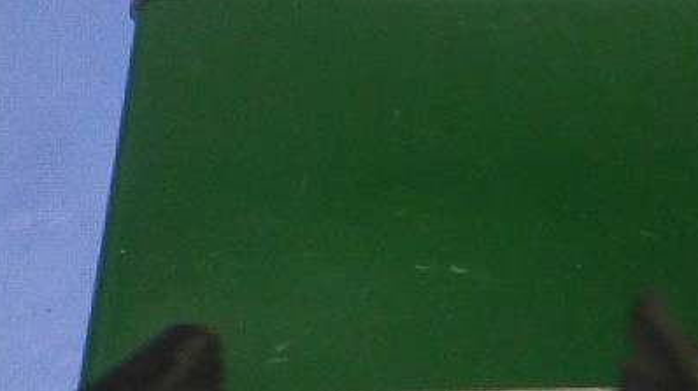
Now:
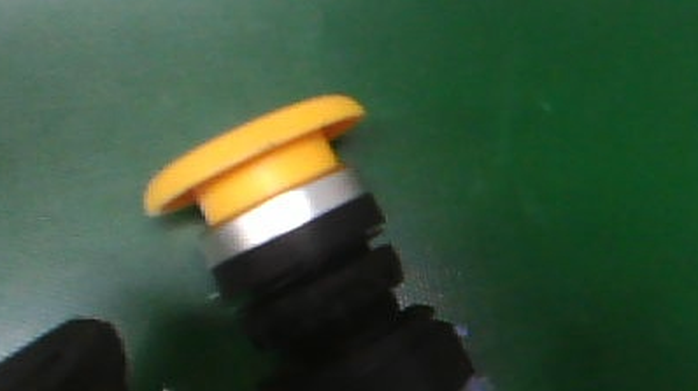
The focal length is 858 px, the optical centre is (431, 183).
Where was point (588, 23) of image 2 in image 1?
out of view
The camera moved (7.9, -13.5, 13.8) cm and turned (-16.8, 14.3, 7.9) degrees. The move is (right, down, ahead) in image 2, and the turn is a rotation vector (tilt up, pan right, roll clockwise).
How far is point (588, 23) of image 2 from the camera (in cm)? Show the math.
Same point in image 1: out of view, so can't triangulate
Depth ≈ 18.5 cm
